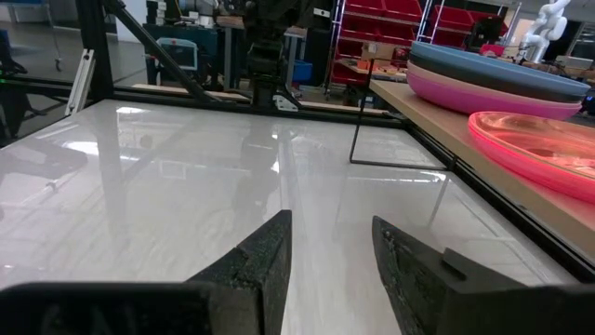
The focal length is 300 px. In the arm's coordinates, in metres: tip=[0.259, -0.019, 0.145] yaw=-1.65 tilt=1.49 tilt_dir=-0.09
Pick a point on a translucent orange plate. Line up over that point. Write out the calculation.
Translucent orange plate: pixel (542, 147)
Where the gripper would land: below the image
Gap right in the image ≈ 0.195 m
Gap up in the image ≈ 0.144 m
Image right, in the arm's axes = (cos(yaw), sin(yaw)) = (cos(-1.65), sin(-1.65)) = (-0.079, -0.997)
Image up, in the arm's axes = (-sin(yaw), cos(yaw)) = (0.997, -0.079)
Move = gap right × image right + gap up × image up = 0.195 × (-0.079, -0.997) + 0.144 × (0.997, -0.079) = (0.128, -0.206) m
Goal = tip + move = (0.259, -0.019) + (0.128, -0.206) = (0.387, -0.225) m
Length of the move = √(0.128² + (-0.206)²) = 0.243 m
Lined up to begin with (within 0.02 m)? 0.243 ≥ 0.02, so no
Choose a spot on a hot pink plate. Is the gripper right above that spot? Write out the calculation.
Hot pink plate: pixel (451, 96)
Where the gripper would land: below the image
Gap right in the image ≈ 0.148 m
Gap up in the image ≈ 0.227 m
Image right, in the arm's axes = (cos(yaw), sin(yaw)) = (cos(-1.65), sin(-1.65)) = (-0.079, -0.997)
Image up, in the arm's axes = (-sin(yaw), cos(yaw)) = (0.997, -0.079)
Move = gap right × image right + gap up × image up = 0.148 × (-0.079, -0.997) + 0.227 × (0.997, -0.079) = (0.215, -0.165) m
Goal = tip + move = (0.259, -0.019) + (0.215, -0.165) = (0.474, -0.184) m
Length of the move = √(0.215² + (-0.165)²) = 0.271 m
Lined up (within 0.02 m)? 0.271 ≥ 0.02, so no
